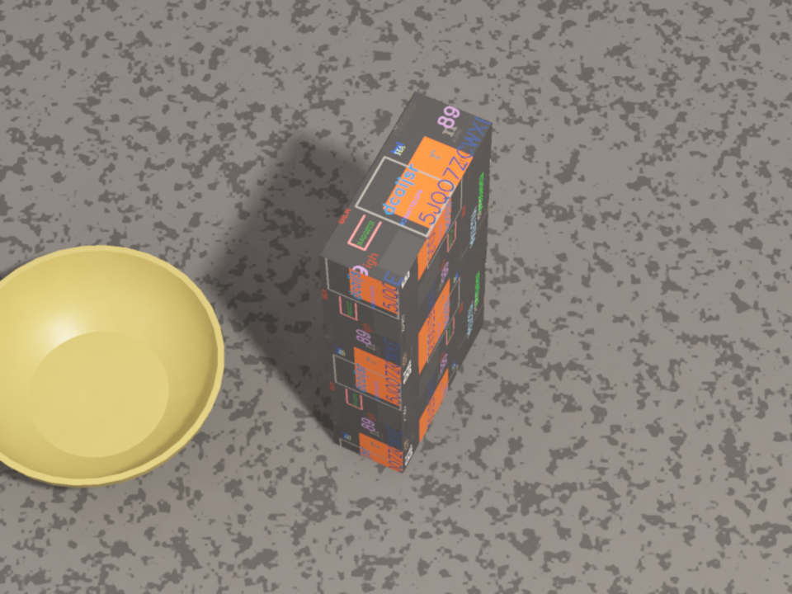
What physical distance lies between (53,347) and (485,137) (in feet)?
0.879

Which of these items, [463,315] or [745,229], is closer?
[463,315]

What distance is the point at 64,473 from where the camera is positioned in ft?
3.498

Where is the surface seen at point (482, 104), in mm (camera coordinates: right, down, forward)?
(44, -99, 1180)

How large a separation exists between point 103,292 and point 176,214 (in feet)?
0.209

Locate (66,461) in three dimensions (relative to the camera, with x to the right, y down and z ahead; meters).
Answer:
(-0.154, 0.077, 1.077)

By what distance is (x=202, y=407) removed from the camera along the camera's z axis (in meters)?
1.071

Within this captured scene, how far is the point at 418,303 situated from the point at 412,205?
0.157ft

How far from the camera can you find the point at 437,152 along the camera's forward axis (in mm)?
953

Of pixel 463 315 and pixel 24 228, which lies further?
pixel 24 228

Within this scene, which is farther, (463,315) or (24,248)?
(24,248)

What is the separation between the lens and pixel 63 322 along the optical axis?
3.647ft

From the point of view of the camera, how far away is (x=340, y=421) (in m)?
1.062

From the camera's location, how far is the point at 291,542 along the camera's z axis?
3.490 ft

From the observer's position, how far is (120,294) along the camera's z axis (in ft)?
3.644

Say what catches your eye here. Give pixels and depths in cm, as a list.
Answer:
- bowl (103,365): 110.5 cm

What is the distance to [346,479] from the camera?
3.540 ft

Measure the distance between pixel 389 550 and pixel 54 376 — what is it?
0.184 metres
